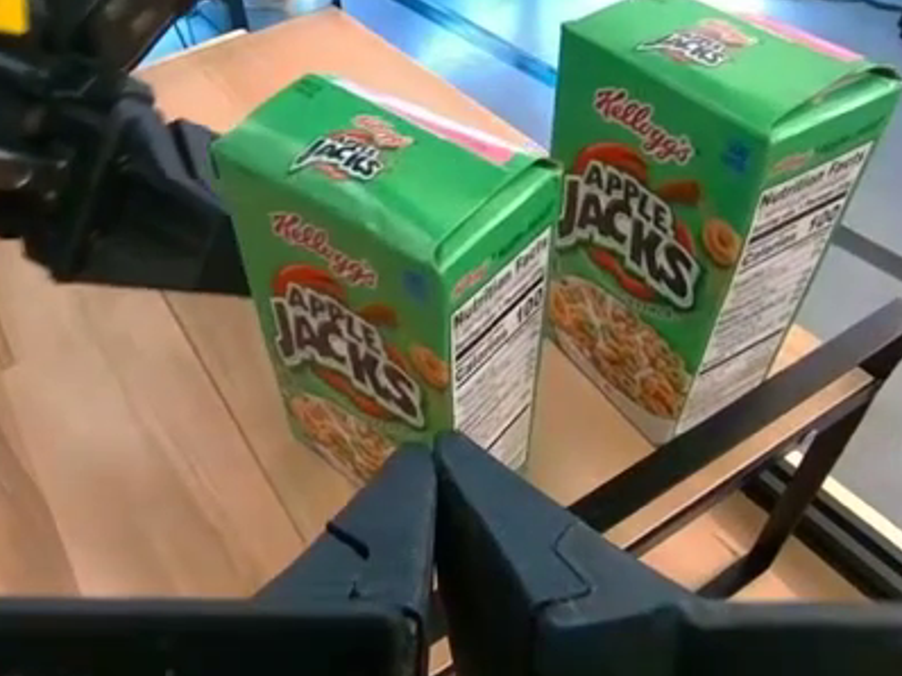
Question: Check the length of the box @ column 721, row 114. A rough figure will do.
Answer: 12 centimetres.

Question: Give me the width of the box @ column 721, row 114, please. A rough figure will do.
Answer: 8 centimetres.

Question: What distance separates the box @ column 721, row 114 from the camera? A rough figure will do.
Answer: 17 centimetres.

